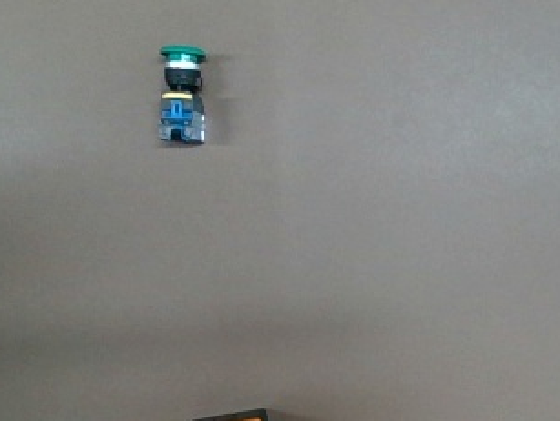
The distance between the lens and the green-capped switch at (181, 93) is 61.4cm.
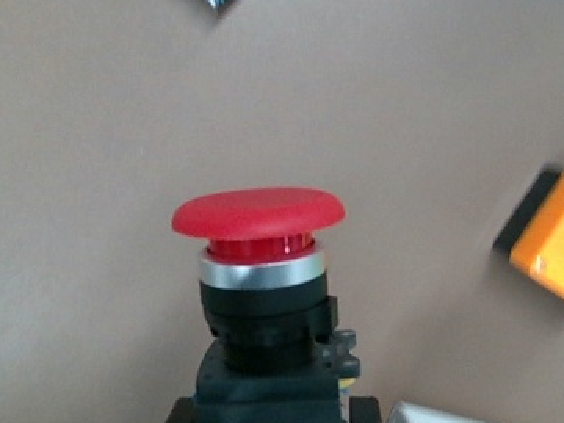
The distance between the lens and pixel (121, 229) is 42.6cm.
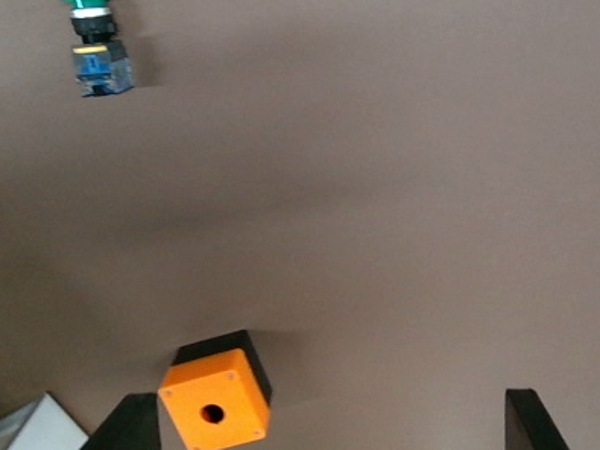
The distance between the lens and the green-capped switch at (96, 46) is 45.5cm.
